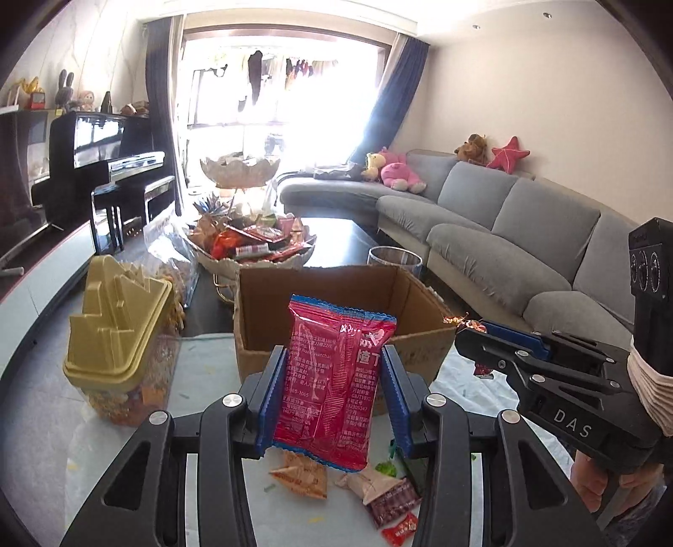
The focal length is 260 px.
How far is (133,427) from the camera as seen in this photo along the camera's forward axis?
222 mm

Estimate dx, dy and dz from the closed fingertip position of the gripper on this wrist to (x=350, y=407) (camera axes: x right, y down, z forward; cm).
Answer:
(0.8, 1.7, -2.8)

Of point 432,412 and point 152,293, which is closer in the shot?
point 432,412

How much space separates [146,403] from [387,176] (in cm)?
248.0

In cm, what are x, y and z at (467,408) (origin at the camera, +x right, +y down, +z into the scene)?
(20.5, 18.6, 32.6)

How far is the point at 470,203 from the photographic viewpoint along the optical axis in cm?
168.7

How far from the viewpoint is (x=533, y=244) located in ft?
3.906

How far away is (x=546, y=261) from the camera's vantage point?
1.106 meters

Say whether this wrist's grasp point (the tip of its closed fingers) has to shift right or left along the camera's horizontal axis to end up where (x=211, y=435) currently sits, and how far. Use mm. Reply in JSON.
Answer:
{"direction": "left", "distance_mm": 34}

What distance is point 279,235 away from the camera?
0.561 meters

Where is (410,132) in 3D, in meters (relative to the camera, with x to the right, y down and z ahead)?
(0.903, -1.792, 2.534)

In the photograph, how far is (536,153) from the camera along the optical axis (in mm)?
1273

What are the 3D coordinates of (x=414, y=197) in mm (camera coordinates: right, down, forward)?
(693, -759, 2039)

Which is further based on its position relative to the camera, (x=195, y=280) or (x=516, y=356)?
(x=195, y=280)

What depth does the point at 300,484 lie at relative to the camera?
0.663 feet

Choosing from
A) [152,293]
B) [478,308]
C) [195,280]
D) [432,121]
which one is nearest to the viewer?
[152,293]

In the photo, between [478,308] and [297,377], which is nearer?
[297,377]

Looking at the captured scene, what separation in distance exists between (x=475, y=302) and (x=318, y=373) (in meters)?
1.160

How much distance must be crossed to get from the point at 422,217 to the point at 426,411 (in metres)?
1.519

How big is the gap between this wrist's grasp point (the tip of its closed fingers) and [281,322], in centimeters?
24.3

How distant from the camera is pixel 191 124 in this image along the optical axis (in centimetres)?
298.7

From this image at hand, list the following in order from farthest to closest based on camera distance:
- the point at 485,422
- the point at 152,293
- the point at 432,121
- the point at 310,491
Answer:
the point at 432,121 → the point at 152,293 → the point at 310,491 → the point at 485,422

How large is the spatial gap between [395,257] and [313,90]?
10.879 feet

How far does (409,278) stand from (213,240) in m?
0.402

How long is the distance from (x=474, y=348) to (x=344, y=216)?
1910 mm

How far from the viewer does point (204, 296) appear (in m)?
0.507

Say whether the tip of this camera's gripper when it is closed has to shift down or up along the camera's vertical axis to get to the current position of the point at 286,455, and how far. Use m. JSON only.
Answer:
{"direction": "down", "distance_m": 0.137}
